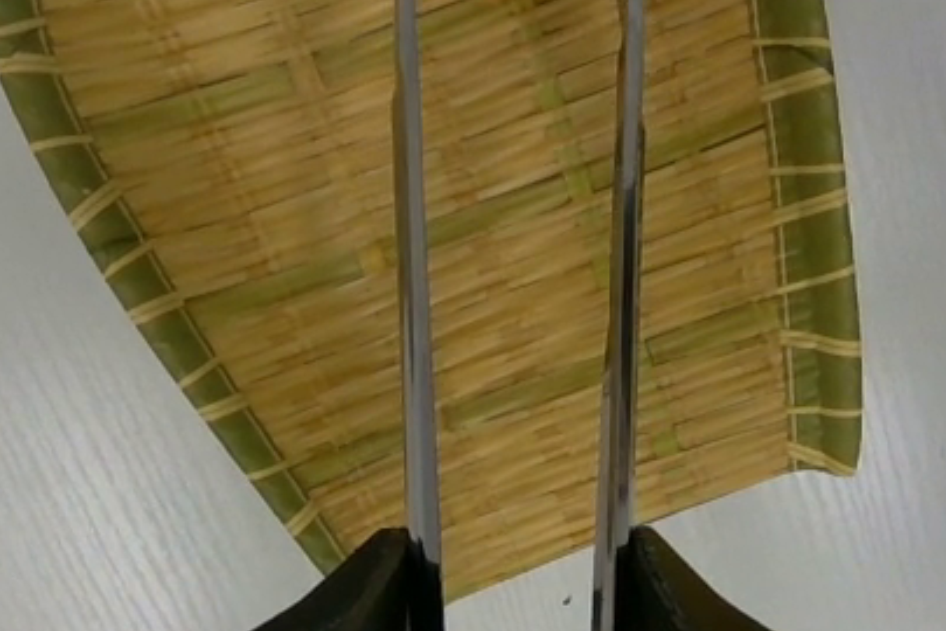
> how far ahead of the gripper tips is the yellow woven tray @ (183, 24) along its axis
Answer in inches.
around 4.7 in
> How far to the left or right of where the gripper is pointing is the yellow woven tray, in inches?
left 3.0 in
